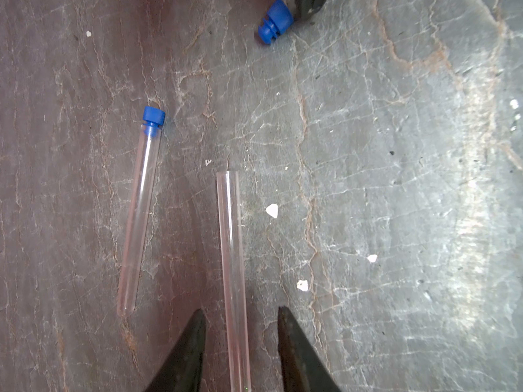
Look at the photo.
What distance separates the unstoppered test tube @ x=233, y=254 from the camera (centimetres)? Round it.
Answer:
16 centimetres
which is nearer, the surface at x=231, y=30 or the surface at x=484, y=288
Answer:
the surface at x=484, y=288
As seen in the photo, which lies farther from the camera: the surface at x=494, y=200 or the surface at x=154, y=282?
Answer:
the surface at x=154, y=282
What's the z-distance of the surface at x=423, y=172 from the camera (centimetres)? Round it.
Answer:
13 centimetres
Distance of the surface at x=96, y=20 relative to the unstoppered test tube @ x=233, y=254 (centimetres)? Round it.
Answer:
25 centimetres
Please compute the straight-line distance between the surface at x=423, y=172 and the surface at x=484, y=288. Measure in centimetres. Round it.
Answer:
6 centimetres
What is the distance between the camera and the surface at x=95, y=214 (centimetres)? Round it.
Answer:
20 centimetres
Tell me the distance from the camera to the surface at x=96, y=20. Measure in centimetres. Round it.
Answer:
20 centimetres
